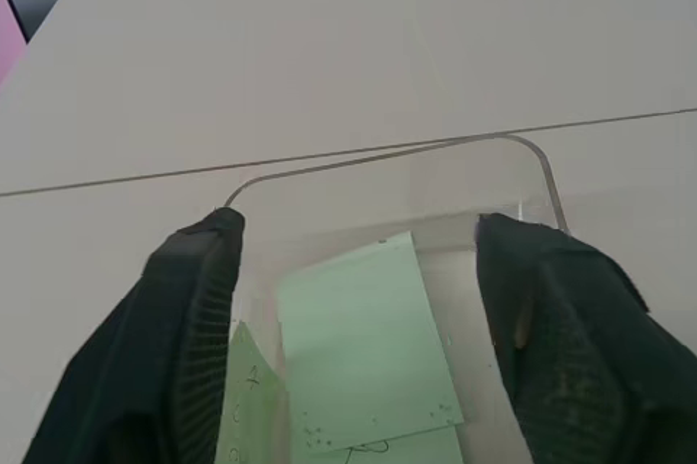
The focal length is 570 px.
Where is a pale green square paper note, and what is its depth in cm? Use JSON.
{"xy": [367, 344], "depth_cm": 19.3}
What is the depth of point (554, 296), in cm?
6.9
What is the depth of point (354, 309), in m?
0.203
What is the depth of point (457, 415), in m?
0.170
